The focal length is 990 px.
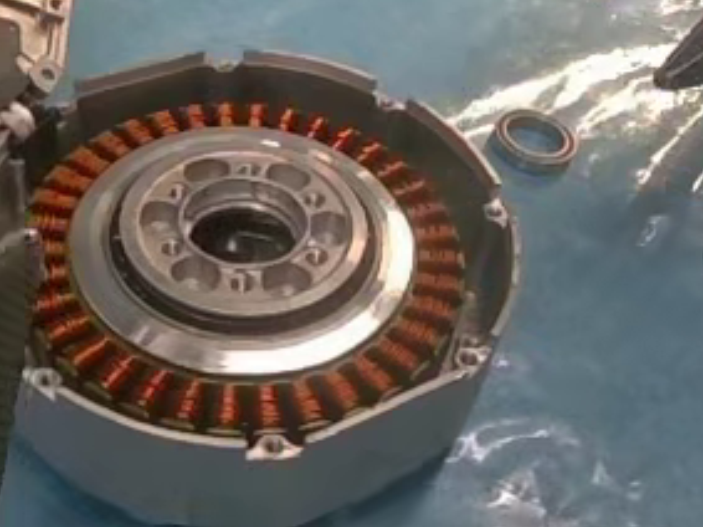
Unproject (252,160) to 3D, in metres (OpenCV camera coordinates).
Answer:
(-0.018, -0.019, 0.179)

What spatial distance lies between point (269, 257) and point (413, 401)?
0.04 m

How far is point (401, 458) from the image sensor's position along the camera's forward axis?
0.16m

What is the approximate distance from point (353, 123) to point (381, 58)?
0.08 m

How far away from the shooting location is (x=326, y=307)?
0.16 metres

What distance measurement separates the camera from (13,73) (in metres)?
0.17

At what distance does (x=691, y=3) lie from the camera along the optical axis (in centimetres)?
30.7

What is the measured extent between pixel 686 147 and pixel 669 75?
73 mm

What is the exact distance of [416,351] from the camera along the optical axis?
159mm

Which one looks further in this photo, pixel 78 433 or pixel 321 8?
pixel 321 8

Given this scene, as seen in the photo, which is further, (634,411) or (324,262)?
(634,411)

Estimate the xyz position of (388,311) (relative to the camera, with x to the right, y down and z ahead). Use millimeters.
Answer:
(6, 8, 161)

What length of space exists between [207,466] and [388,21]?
0.569 feet

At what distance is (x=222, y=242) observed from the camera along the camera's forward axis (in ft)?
0.56

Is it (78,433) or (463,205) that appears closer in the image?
(78,433)

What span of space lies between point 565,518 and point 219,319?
7.4 cm

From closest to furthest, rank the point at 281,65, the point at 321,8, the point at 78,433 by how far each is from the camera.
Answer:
the point at 78,433 < the point at 281,65 < the point at 321,8

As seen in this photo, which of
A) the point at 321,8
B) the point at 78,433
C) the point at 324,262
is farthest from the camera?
the point at 321,8

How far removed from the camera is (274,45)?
10.20 inches

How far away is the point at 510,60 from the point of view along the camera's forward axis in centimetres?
27.5

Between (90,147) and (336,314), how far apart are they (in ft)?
0.20

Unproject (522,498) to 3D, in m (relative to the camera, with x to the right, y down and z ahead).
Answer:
(0.031, 0.042, 0.184)

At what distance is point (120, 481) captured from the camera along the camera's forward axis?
0.15 meters
